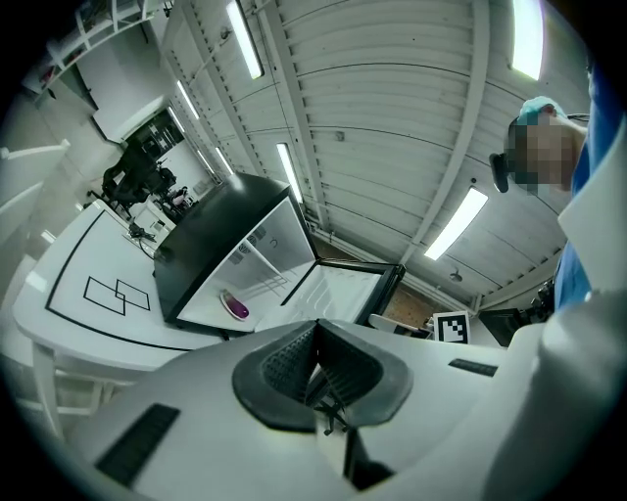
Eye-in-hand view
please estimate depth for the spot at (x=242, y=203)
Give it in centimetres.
38.3

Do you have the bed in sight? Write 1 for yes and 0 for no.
0

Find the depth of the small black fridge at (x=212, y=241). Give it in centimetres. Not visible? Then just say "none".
32.8

